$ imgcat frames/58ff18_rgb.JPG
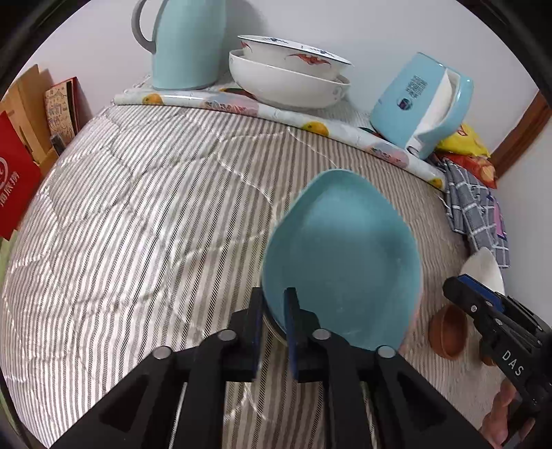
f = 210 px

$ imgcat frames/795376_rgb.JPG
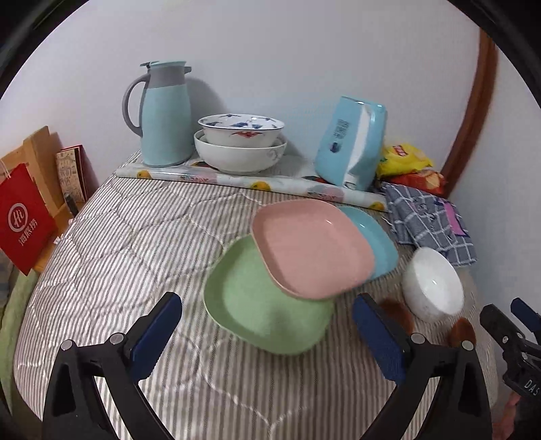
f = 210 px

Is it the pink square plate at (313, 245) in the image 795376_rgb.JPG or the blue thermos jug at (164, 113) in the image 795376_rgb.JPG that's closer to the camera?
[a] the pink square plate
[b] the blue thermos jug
a
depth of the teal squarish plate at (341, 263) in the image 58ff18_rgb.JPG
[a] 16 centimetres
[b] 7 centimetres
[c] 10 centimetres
a
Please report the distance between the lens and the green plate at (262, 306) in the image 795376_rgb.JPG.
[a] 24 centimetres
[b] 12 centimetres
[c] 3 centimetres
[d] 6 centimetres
a
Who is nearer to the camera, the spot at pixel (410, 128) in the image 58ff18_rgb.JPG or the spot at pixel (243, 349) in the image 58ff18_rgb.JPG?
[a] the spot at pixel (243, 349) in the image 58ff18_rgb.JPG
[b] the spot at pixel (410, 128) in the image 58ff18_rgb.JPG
a
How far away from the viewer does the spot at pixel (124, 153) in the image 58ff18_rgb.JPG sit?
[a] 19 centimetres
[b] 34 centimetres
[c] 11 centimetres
a
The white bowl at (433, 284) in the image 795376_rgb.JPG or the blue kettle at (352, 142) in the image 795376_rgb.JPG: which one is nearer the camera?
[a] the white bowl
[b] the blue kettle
a
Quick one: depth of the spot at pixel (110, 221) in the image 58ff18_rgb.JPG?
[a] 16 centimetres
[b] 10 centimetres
a
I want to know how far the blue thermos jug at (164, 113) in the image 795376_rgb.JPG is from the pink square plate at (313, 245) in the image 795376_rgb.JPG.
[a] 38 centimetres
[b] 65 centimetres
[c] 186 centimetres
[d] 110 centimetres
a
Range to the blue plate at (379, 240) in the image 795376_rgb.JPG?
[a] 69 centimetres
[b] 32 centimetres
b
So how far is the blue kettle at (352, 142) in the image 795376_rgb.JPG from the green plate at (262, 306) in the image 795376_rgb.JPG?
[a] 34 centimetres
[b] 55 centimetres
a
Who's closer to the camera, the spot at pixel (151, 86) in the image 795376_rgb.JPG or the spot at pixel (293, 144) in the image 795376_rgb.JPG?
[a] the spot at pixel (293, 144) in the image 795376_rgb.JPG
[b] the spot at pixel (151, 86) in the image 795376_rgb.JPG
b
